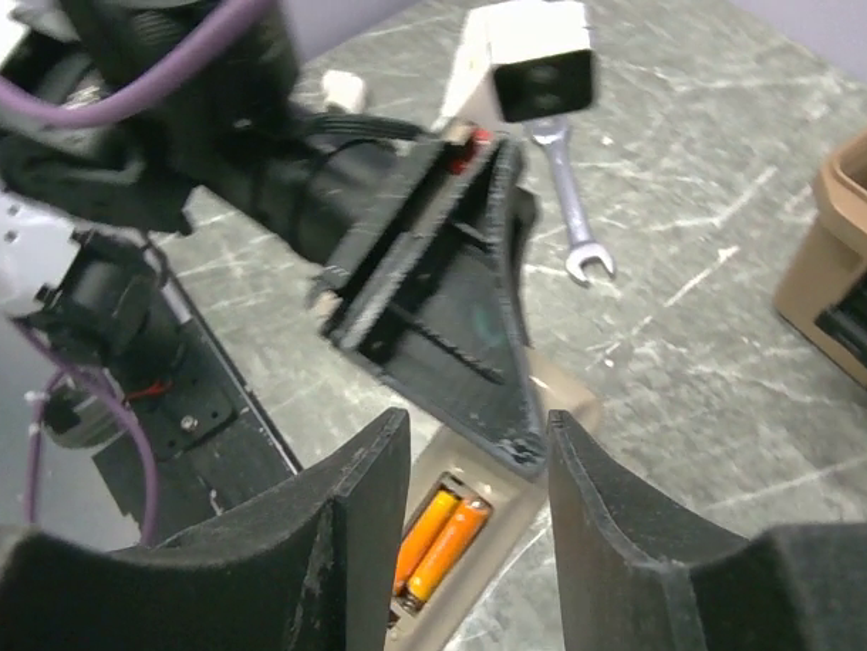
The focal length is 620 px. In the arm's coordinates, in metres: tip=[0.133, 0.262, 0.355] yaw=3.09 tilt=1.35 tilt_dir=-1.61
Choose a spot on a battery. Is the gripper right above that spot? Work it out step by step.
Battery: pixel (468, 519)
Spot straight below the gripper: (528, 579)
Gap right in the image ≈ -0.012 m
Gap up in the image ≈ -0.008 m (measured parallel to the ground, though from here the point appears above the landing spot)
Image right, in the arm's axes = (cos(yaw), sin(yaw)) = (cos(3.09), sin(3.09)) = (-0.999, 0.052)
Image up, in the arm's axes = (-sin(yaw), cos(yaw)) = (-0.052, -0.999)
Move = gap right * image right + gap up * image up = -0.012 * (-0.999, 0.052) + (-0.008) * (-0.052, -0.999) = (0.012, 0.007) m
New position = tip + move = (0.133, 0.262) + (0.012, 0.007) = (0.145, 0.269) m
Distance to move = sqrt(0.012^2 + 0.007^2) = 0.014 m
Lined up (within 0.02 m)? 0.014 < 0.02, so yes
